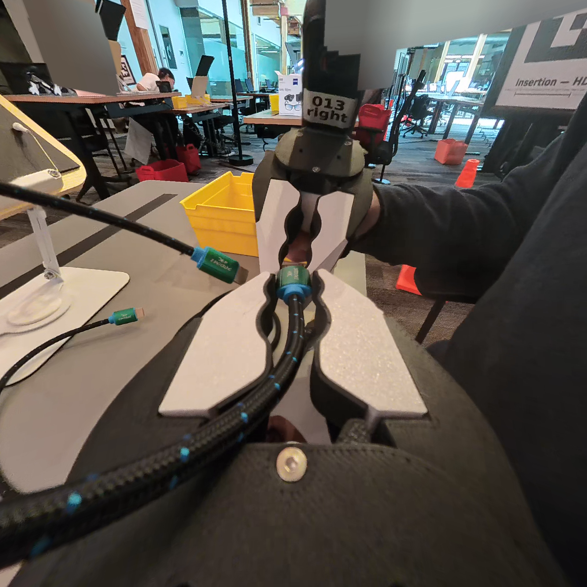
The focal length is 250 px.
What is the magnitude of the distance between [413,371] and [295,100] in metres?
2.10

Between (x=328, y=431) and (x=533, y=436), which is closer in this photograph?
(x=533, y=436)

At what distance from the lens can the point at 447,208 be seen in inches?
11.78

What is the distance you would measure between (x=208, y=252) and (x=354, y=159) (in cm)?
13.5

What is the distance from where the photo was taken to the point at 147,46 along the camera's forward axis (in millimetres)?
3363

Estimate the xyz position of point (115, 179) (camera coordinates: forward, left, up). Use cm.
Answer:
(273.3, 197.3, 126.7)

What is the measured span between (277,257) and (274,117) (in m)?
1.84

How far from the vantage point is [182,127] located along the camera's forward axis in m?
3.21

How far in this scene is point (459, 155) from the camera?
3623 millimetres

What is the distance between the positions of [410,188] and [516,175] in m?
0.13

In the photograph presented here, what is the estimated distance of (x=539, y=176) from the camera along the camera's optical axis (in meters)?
0.28

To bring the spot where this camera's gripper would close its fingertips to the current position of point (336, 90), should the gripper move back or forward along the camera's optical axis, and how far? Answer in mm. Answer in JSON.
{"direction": "forward", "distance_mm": 26}

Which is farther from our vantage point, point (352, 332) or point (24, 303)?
point (24, 303)

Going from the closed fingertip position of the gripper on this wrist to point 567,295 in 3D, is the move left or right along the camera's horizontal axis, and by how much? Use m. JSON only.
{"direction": "right", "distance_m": 0.184}

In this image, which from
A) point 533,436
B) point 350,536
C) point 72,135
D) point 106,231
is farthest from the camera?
point 72,135

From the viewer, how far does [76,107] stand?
185.2 cm

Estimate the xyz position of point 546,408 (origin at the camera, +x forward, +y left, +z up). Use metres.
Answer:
(0.156, -0.160, -0.073)

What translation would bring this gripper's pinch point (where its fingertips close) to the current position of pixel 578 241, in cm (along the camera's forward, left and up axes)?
(2.7, -19.6, 2.5)

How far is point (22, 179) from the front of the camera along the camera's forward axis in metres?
0.29

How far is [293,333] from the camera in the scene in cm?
9.3

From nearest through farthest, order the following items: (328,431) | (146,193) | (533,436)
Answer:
(533,436) < (328,431) < (146,193)

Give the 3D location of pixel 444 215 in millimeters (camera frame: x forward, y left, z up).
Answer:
(299, -184, 95)

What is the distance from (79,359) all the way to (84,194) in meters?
2.97

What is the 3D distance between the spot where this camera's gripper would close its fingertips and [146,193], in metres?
0.85

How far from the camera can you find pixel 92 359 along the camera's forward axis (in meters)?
0.32

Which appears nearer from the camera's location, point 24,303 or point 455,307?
point 24,303

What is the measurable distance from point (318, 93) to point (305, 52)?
28 millimetres
